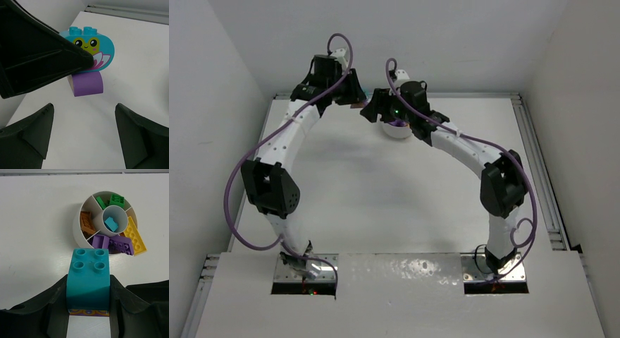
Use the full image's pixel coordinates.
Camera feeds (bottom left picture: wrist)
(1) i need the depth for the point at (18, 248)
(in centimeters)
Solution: Roughly 38.4 cm
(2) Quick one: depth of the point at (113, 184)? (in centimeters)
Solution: Roughly 48.0 cm
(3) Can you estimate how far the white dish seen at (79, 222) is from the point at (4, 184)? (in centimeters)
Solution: Roughly 20.8 cm
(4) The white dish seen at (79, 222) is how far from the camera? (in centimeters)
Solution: Roughly 34.9 cm
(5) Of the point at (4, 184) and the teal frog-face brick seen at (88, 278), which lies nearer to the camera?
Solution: The teal frog-face brick seen at (88, 278)
